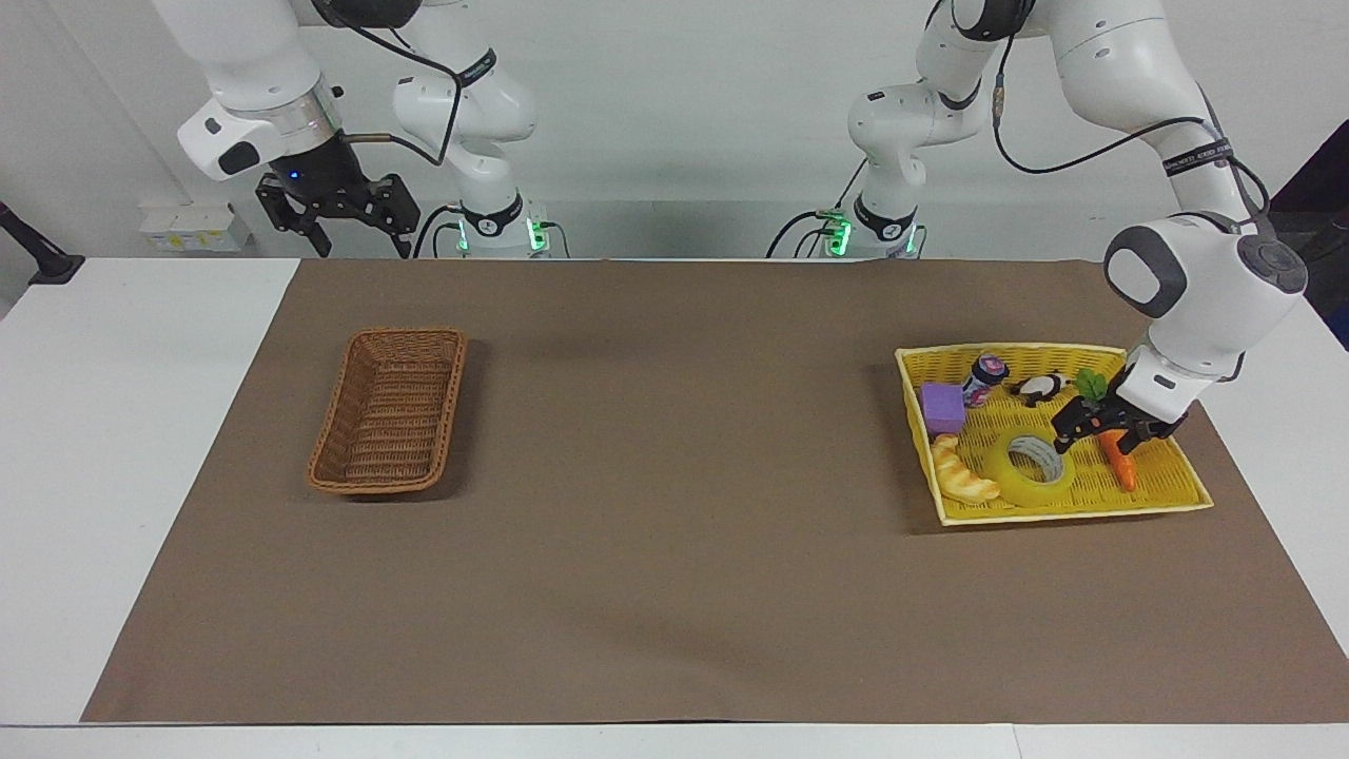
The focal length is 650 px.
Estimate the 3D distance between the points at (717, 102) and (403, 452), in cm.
119.2
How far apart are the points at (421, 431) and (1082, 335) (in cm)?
113.7
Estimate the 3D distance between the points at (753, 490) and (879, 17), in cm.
118.8
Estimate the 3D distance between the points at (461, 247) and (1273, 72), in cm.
201.9
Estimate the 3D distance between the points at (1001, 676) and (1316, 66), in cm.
182.7
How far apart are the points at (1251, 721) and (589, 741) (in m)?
0.806
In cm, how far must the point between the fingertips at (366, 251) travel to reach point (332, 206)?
8.2
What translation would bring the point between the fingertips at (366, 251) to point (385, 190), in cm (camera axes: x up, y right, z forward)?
4.2, 6.3, -9.2
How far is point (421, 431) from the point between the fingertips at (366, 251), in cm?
34.9
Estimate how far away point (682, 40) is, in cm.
153.6
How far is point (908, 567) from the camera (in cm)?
89.7
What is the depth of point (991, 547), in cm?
91.2
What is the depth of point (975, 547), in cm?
91.3
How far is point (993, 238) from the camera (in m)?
2.047
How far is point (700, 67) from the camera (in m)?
1.590
